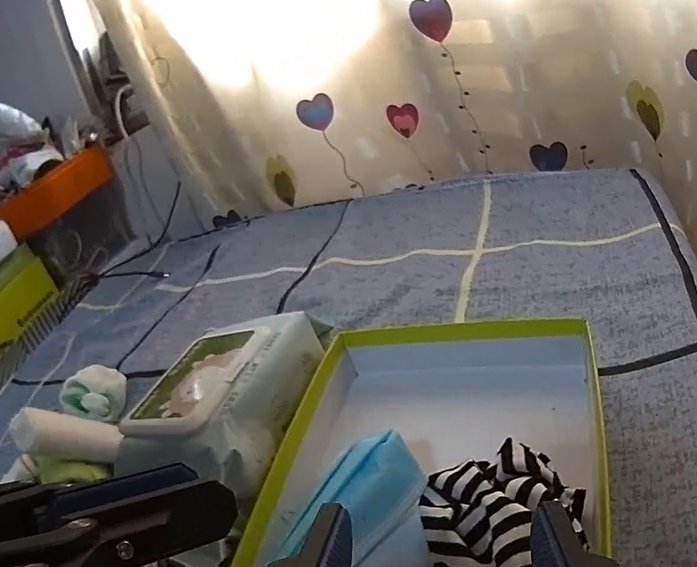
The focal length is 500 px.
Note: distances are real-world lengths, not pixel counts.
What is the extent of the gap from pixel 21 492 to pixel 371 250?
1.248ft

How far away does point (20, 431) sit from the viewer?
258mm

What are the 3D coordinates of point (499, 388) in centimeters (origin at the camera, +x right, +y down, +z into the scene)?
(8.5, 5.8, 26.7)

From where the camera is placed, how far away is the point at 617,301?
0.291m

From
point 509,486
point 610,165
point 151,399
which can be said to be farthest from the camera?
point 610,165

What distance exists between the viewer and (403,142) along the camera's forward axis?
2.063 feet

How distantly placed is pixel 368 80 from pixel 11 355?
63.3 cm

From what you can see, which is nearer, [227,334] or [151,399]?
[151,399]

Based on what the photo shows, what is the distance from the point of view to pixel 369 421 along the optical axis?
0.917ft

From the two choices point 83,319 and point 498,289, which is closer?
point 498,289

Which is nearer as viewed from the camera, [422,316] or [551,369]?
[551,369]

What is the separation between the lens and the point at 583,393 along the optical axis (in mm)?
243

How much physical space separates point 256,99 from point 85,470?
1.674ft

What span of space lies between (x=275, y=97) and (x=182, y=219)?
0.247 meters

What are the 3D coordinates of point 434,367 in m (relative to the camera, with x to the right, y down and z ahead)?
(0.052, 0.050, 0.294)

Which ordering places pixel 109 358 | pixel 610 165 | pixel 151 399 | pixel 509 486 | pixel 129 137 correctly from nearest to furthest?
pixel 509 486 → pixel 151 399 → pixel 109 358 → pixel 610 165 → pixel 129 137

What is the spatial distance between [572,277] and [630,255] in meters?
0.052

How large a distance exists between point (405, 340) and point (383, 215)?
26.8 centimetres

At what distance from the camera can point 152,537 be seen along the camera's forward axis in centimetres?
11.2

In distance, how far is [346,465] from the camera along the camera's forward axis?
0.204 meters

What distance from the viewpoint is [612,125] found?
53.4cm

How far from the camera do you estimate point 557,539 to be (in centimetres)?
8.4

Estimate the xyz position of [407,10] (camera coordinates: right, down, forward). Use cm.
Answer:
(5.8, -35.9, 57.2)
